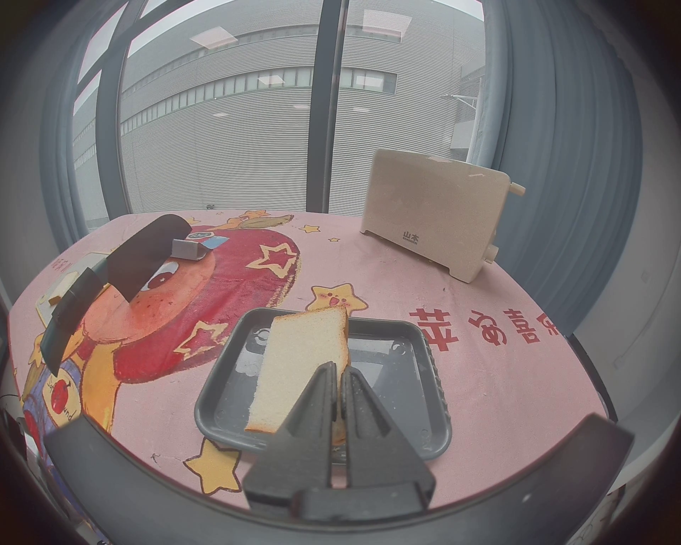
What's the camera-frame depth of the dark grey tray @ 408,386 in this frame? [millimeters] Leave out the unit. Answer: 119
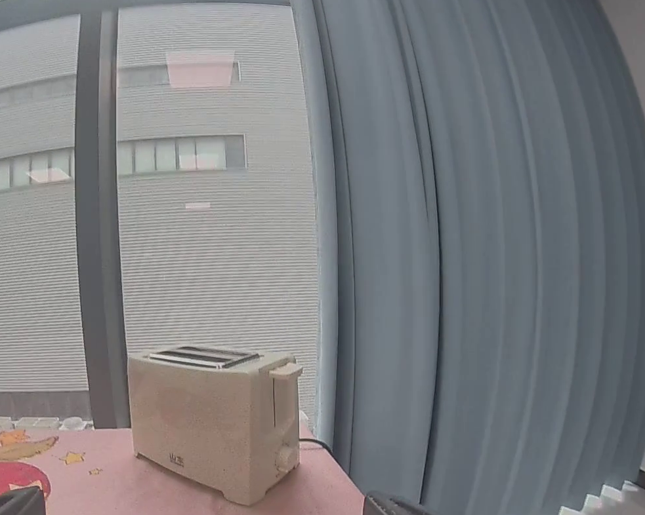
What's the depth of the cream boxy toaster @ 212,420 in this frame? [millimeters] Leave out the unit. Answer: 345
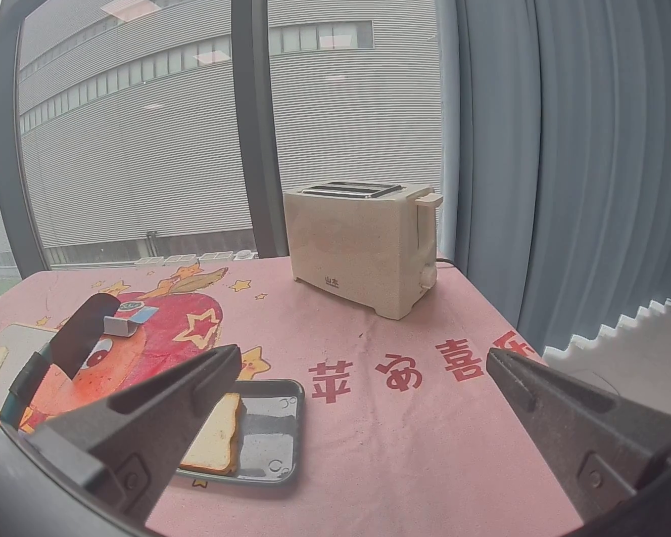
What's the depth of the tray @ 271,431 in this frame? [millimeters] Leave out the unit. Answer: 227
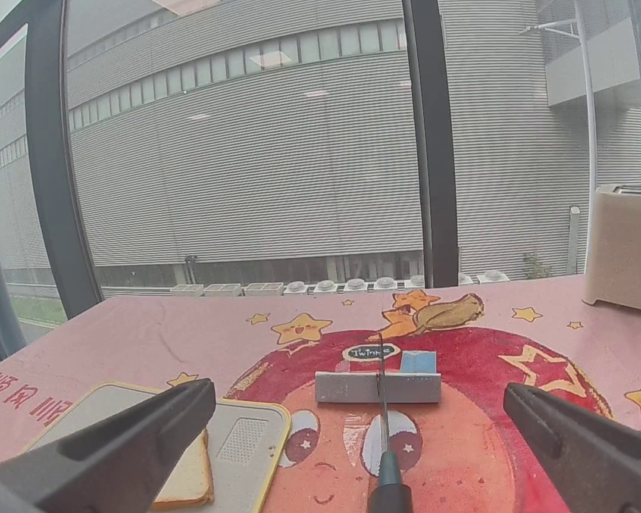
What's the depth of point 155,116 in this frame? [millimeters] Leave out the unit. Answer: 959
